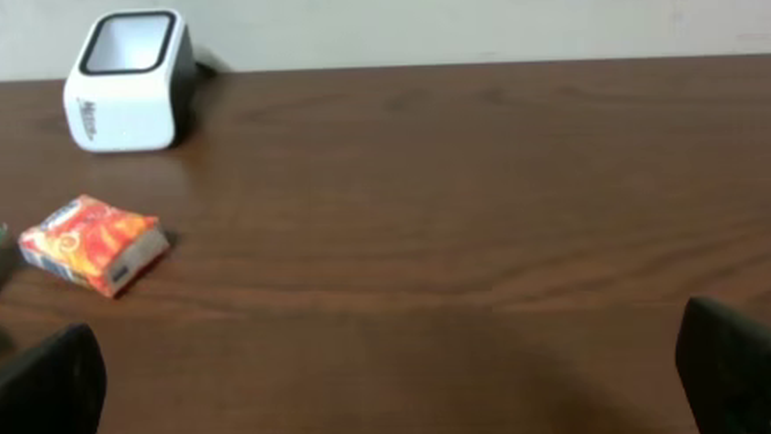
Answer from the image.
Are the parallel jaws to the right of the scanner @ x=134, y=80? Answer yes or no.
Answer:
yes
Would moving the gripper ahead by 600 mm leave its fingertips short of the scanner @ x=134, y=80? Answer yes or no.
Answer:
no
